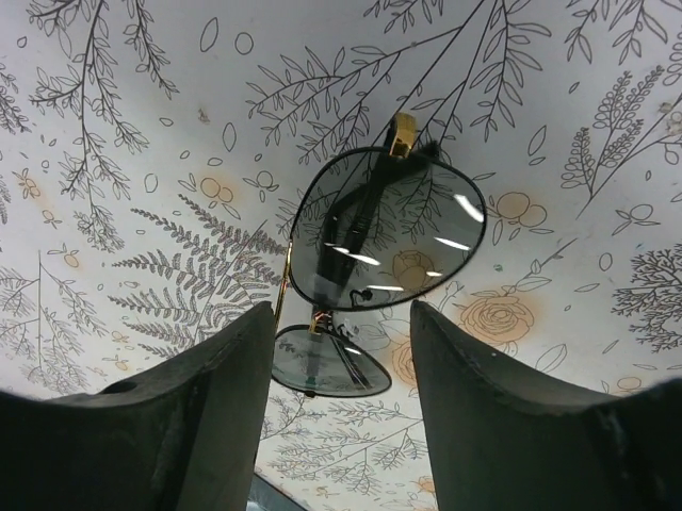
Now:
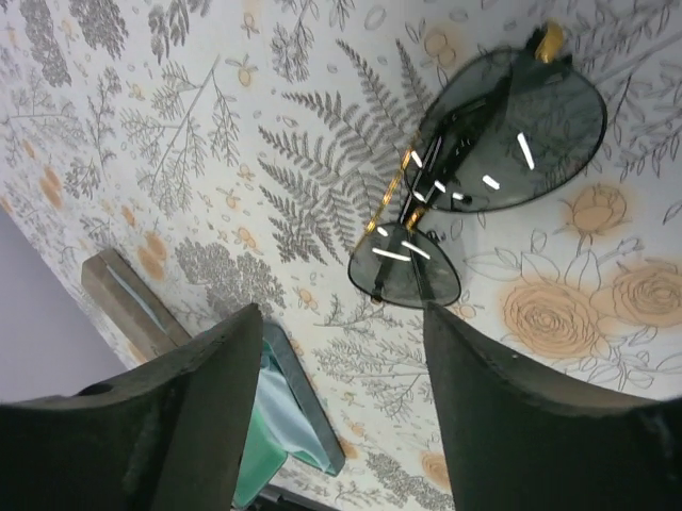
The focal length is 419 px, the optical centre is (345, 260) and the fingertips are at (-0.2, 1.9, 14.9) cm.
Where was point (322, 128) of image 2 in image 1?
[161, 280]
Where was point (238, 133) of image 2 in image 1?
[93, 307]
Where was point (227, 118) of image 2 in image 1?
[76, 298]
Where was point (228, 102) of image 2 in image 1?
[69, 285]
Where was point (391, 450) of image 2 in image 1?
out of view
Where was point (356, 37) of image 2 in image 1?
[145, 202]
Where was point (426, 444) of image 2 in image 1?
[409, 504]
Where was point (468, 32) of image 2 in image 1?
[229, 171]
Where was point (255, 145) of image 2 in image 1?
[114, 312]
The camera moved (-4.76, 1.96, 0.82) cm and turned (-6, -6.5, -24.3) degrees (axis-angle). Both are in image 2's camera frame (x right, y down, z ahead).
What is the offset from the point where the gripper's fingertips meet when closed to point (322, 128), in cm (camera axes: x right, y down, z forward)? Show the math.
Same point in image 1: (161, 280)
Lens distortion: small
With the camera's turn undone = (161, 280) rotated by (6, 6.5, 24.3) degrees = (229, 172)
Shift in x = 229 - 322 = -93 px
Pixels from centre = 229 - 345 = -116 px
Depth = (focal length × move right - pixels from centre × move ahead) / shift = (419 × (-4.76) - (-116) × 0.82) / (-93) = (-1994.44 - (-95.12)) / (-93) = -1899.32 / (-93) = 20.4 cm
Right of the camera = (x - centre x) × depth / focal length = (322 - 345) × 20.4 / 419 = -1.1 cm
Down from the camera = (y - centre y) × depth / focal length = (128 - 260) × 20.4 / 419 = -6.4 cm
From the fingertips = (right, down, depth) - fingertips = (-1.1, -6.4, 20.4) - (-0.2, 1.9, 14.9) = (-0.9, -8.3, 5.5) cm
Between the fingers? no
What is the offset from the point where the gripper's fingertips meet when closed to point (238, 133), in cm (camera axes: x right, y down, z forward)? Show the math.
Same point in image 1: (93, 307)
Lens distortion: small
With the camera's turn undone = (93, 307) rotated by (6, 6.5, 24.3) degrees = (163, 170)
Shift in x = 163 - 238 = -75 px
Pixels from centre = 163 - 345 = -182 px
Depth = (focal length × move right - pixels from centre × move ahead) / shift = (419 × (-4.76) - (-182) × 0.82) / (-75) = (-1994.44 - (-149.24)) / (-75) = -1845.2 / (-75) = 24.6 cm
Right of the camera = (x - centre x) × depth / focal length = (238 - 345) × 24.6 / 419 = -6.3 cm
Down from the camera = (y - centre y) × depth / focal length = (133 - 260) × 24.6 / 419 = -7.5 cm
From the fingertips = (right, down, depth) - fingertips = (-6.3, -7.5, 24.6) - (-0.2, 1.9, 14.9) = (-6.1, -9.4, 9.7) cm
Between the fingers? no
